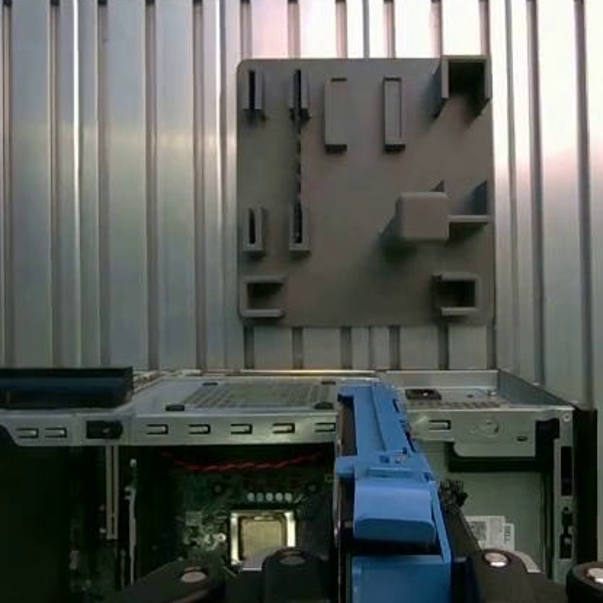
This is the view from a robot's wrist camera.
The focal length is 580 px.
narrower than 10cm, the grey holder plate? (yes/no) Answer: No
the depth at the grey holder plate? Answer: Approx. 46cm
